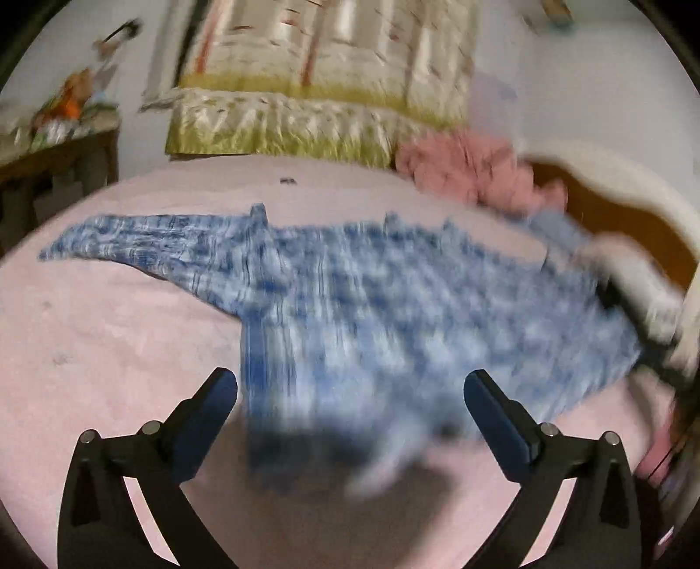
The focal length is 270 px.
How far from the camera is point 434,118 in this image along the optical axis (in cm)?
117.1

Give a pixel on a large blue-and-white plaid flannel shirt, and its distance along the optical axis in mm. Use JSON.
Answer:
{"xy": [394, 314], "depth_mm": 278}

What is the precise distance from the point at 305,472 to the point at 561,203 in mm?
1407

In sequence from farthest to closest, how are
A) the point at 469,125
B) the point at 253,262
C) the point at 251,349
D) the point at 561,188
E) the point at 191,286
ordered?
the point at 469,125
the point at 561,188
the point at 253,262
the point at 191,286
the point at 251,349

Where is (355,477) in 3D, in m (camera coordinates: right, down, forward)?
(0.005, 0.109, 0.132)

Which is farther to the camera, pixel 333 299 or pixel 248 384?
pixel 333 299

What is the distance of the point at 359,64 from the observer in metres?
0.931

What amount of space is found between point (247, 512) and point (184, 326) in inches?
6.62

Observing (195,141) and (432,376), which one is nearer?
(432,376)

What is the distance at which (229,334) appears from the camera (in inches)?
8.51

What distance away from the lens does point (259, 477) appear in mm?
120

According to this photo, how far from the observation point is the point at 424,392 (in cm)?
19.7

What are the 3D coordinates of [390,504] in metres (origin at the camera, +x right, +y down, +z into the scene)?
(0.025, 0.123, 0.119)

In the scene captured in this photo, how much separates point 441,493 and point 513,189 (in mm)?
1111

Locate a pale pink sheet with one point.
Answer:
(109, 341)

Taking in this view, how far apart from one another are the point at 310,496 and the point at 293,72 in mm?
1462

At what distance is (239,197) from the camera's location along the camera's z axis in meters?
0.556

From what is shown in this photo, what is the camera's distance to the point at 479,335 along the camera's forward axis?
0.267 m

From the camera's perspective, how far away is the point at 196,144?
3.149 ft
